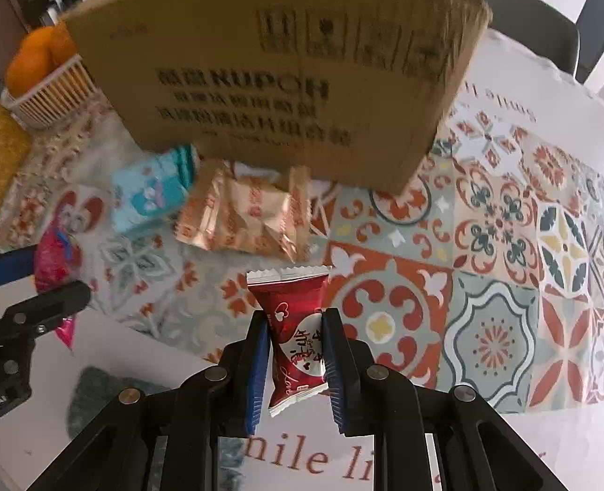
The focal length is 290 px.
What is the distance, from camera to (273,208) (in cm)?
17.5

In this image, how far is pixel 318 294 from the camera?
0.12 metres

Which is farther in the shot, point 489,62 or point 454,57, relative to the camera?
point 489,62

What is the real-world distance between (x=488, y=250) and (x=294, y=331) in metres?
0.17

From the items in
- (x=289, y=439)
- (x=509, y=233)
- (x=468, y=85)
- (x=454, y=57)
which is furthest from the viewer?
(x=468, y=85)

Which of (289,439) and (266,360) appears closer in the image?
(266,360)

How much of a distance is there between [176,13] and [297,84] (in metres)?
0.07

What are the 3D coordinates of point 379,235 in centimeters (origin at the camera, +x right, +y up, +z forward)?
(5.5, 0.7, 19.9)

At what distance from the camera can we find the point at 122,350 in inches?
6.73

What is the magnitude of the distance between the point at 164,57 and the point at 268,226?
0.12 metres

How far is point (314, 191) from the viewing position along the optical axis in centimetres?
21.2

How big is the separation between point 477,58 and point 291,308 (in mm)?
426

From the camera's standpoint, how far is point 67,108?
0.831 ft

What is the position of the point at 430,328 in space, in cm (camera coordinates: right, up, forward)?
(8.6, -5.5, 17.5)

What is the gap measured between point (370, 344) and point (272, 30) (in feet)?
0.60

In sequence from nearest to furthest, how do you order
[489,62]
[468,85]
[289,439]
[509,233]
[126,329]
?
[289,439] → [126,329] → [509,233] → [468,85] → [489,62]

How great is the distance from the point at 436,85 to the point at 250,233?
13.2 centimetres

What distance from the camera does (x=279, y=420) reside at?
0.515ft

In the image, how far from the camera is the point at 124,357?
169 mm

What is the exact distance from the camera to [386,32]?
0.293ft

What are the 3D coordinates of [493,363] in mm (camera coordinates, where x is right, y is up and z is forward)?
(139, -85, 163)

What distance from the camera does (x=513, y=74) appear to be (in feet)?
0.94

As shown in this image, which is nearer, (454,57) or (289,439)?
(454,57)
